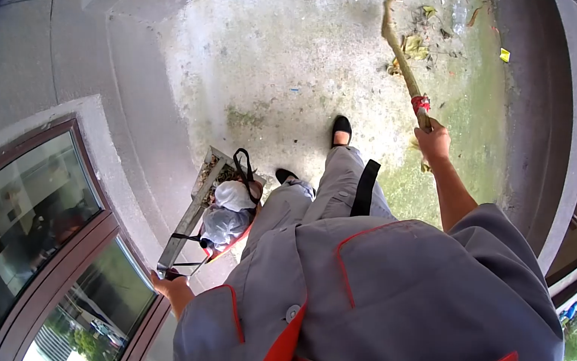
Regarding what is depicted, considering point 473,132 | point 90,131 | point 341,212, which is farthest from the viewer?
point 473,132

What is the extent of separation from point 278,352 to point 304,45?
1115 millimetres

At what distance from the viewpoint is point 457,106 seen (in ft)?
3.027

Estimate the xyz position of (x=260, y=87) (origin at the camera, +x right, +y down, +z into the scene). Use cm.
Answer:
(-13.6, -45.5, 106.2)

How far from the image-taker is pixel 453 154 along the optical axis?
1.027m

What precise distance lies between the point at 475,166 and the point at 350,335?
1.389 meters

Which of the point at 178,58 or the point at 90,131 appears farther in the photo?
the point at 178,58

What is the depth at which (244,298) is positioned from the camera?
0.676ft

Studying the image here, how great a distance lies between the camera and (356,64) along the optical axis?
950 mm

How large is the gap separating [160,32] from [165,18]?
0.093m

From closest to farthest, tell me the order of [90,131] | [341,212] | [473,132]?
[341,212], [90,131], [473,132]

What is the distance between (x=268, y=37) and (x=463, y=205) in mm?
1047

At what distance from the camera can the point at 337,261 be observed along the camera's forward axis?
0.189 m

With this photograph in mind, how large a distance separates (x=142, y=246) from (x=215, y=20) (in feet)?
4.175

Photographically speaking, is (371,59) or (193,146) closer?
(371,59)

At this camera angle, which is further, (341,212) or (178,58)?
(178,58)

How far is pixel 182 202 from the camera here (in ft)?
4.143

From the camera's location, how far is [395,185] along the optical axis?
1.165 meters

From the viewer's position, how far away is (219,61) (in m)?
1.031

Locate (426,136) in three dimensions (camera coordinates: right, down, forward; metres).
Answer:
(0.284, -0.093, 0.412)

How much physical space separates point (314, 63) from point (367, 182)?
2.569 feet

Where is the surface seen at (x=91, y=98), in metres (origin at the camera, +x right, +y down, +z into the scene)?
(-0.994, -0.428, 0.799)

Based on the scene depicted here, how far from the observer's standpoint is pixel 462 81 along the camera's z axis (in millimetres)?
860
